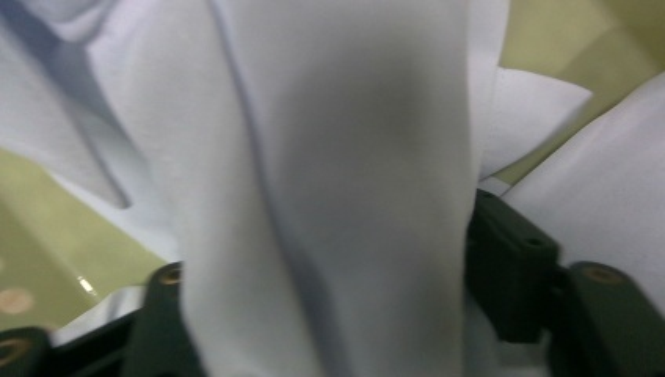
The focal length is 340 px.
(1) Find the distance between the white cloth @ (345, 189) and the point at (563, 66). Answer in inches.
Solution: approx. 3.1 in
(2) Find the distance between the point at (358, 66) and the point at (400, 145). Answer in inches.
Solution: approx. 0.8 in
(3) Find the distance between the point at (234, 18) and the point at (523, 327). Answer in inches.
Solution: approx. 3.7 in
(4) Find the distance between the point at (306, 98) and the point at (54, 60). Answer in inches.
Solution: approx. 2.7 in
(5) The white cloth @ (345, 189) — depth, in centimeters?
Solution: approx. 8.1 cm
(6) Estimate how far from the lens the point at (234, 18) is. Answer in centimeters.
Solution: approx. 8.0 cm
